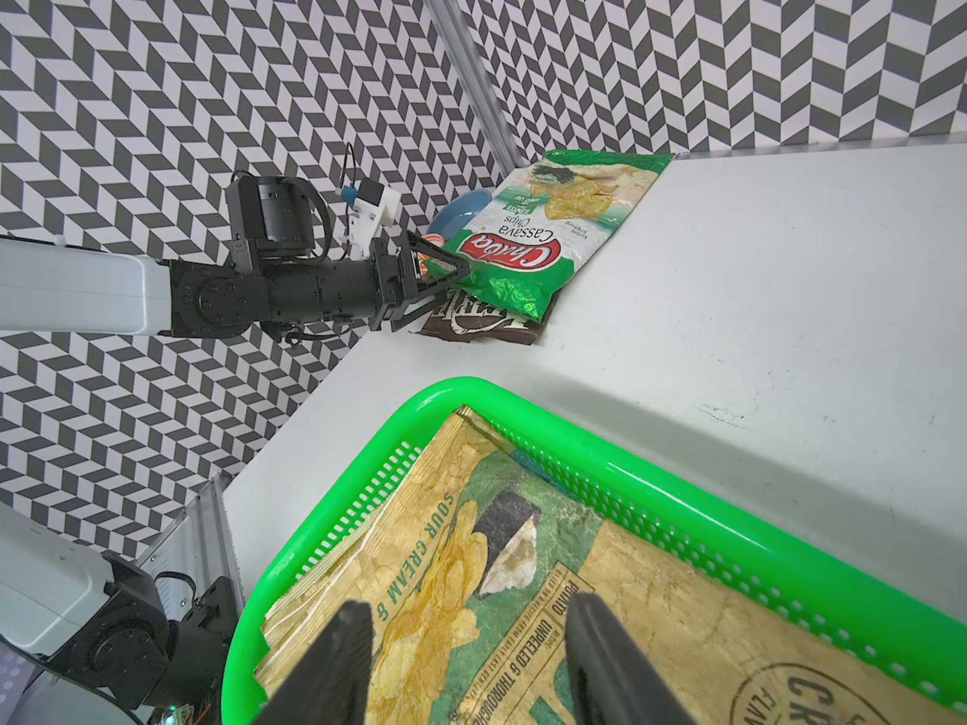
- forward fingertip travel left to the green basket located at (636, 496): 10.0 centimeters
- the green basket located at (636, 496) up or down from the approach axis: Down
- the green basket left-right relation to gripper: Right
